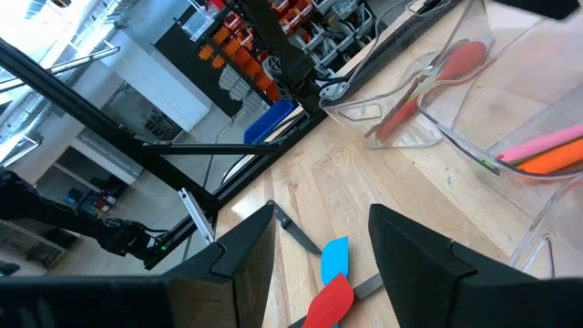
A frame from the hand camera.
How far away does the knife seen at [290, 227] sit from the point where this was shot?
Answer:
approx. 476 mm
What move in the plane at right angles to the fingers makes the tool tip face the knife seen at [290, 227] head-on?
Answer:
16 mm left, then 206 mm down
